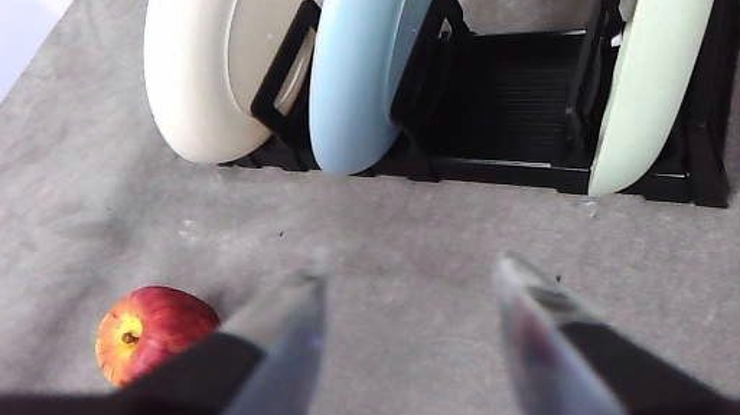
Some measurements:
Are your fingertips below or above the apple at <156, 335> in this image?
In the image, the fingertips are above the apple at <156, 335>.
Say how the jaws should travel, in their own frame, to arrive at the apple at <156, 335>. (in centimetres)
The fingertips will meet the apple at <156, 335> after a gripper-frame move of 16 centimetres to the left, 19 centimetres down and 22 centimetres forward.
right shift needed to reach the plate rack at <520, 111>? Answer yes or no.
yes
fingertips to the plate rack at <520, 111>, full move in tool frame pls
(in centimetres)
Move the gripper 7 centimetres to the right, 6 centimetres down and 30 centimetres forward.
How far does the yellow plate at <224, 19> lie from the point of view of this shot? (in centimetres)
Estimated at 42 centimetres.
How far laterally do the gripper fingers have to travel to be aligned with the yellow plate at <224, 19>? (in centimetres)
Estimate: 12 centimetres to the left.
